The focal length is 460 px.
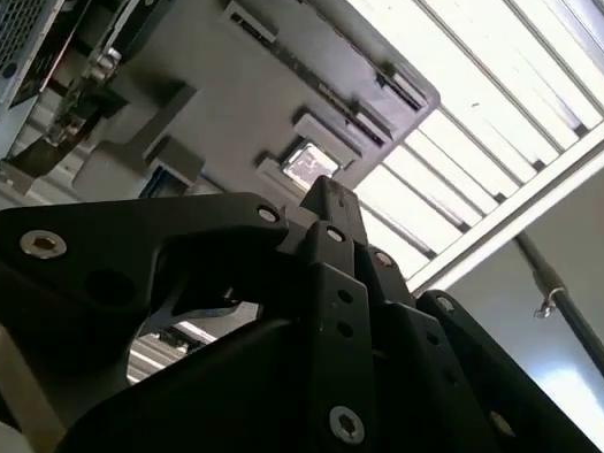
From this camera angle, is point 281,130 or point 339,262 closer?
point 339,262

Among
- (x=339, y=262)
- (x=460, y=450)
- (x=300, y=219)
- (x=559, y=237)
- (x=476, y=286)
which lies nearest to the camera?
(x=460, y=450)

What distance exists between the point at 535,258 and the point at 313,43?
0.44 m

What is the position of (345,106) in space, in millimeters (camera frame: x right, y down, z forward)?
(32, -89, 334)

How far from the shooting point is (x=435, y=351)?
3.33 inches

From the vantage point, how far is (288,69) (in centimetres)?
32.3

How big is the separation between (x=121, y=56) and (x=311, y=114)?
135 mm

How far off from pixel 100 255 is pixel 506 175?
1.193ft

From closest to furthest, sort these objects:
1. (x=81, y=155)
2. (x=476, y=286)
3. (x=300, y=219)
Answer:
(x=300, y=219) < (x=81, y=155) < (x=476, y=286)

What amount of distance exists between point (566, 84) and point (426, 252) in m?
0.18

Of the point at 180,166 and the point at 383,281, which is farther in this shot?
the point at 180,166

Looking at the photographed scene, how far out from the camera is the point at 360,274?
0.382 feet

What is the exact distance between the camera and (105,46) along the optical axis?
25.1 cm

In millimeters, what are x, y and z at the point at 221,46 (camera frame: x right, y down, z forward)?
(-56, -126, 316)

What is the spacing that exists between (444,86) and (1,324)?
328 millimetres

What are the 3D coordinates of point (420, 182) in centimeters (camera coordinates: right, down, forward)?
(10.0, -3.7, 37.9)

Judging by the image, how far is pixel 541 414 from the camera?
0.277ft

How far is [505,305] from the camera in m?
1.18

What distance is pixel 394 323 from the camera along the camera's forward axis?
0.09 m

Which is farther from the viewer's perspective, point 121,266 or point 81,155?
point 81,155

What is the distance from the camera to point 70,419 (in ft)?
0.21

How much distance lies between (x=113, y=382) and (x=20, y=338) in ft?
0.05

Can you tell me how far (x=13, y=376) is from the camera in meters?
0.07
